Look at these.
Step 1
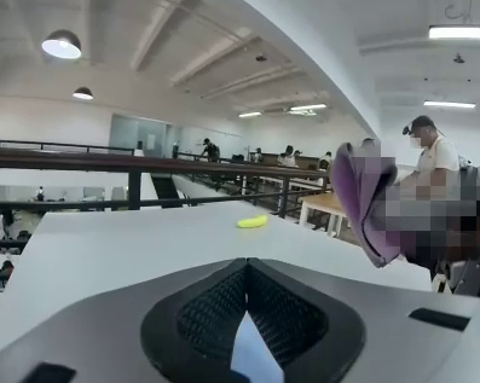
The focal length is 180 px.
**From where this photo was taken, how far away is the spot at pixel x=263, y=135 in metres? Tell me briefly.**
Around 6.87 m.

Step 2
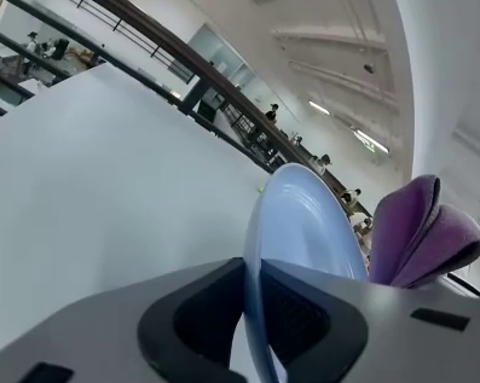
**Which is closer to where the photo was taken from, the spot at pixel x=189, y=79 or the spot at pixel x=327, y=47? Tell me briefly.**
Should be the spot at pixel x=327, y=47.

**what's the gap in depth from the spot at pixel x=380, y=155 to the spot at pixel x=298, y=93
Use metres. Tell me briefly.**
Approximately 1.21 m.

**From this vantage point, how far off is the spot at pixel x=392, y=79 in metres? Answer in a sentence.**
That's 2.69 m.

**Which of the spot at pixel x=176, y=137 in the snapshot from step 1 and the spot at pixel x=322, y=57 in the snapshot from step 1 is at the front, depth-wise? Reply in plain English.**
Looks like the spot at pixel x=322, y=57 in the snapshot from step 1.

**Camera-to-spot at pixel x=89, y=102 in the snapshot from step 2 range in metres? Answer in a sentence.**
The depth is 0.31 m.

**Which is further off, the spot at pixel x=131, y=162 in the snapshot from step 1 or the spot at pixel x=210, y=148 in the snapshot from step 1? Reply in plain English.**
The spot at pixel x=210, y=148 in the snapshot from step 1, by depth.

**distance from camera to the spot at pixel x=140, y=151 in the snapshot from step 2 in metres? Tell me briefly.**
Depth: 0.37 m.

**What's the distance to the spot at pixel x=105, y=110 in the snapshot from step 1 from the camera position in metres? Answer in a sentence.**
The spot at pixel x=105, y=110 in the snapshot from step 1 sits about 4.94 m away.

